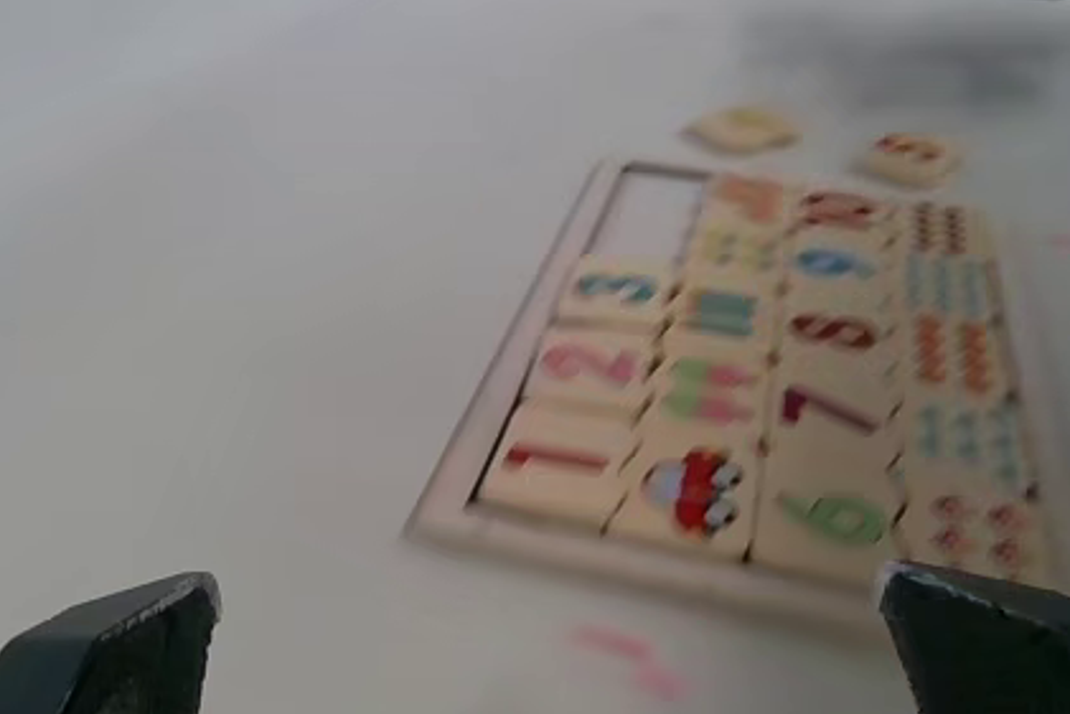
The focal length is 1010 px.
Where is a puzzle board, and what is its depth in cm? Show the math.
Location: (766, 390)
Edges: (498, 351), (1053, 436)
Size in the image = sqrt((1053 - 498)^2 + (436 - 351)^2) = 561 px
True size: about 13.0 cm
Depth = focal length * true size / size in the image = 1010 * 13.0 / 561 = 23.4 cm
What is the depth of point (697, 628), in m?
0.18
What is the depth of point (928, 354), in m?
0.25
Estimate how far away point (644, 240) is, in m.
0.29
